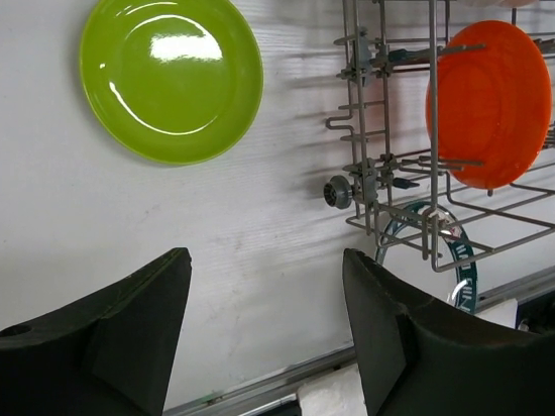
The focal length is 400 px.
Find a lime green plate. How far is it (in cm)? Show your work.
Position in the image: (171, 65)
Opposite edges: (79, 69), (262, 69)
Size in pixels = 262 - 79 = 183 px
Actual size: about 15.0 cm
Distance from the camera = focal length * actual size / size in pixels = 400 * 15.0 / 183 = 32.8 cm
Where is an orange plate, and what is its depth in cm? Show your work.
Position in the image: (488, 102)
Opposite edges: (494, 20), (494, 188)
Size in pixels = 188 - 20 = 168 px
Actual size: about 14.1 cm
Distance from the camera = focal length * actual size / size in pixels = 400 * 14.1 / 168 = 33.6 cm
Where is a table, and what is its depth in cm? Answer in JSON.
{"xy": [35, 228], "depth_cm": 31.8}
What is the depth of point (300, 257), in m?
0.436
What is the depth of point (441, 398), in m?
0.060
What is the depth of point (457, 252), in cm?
52.8
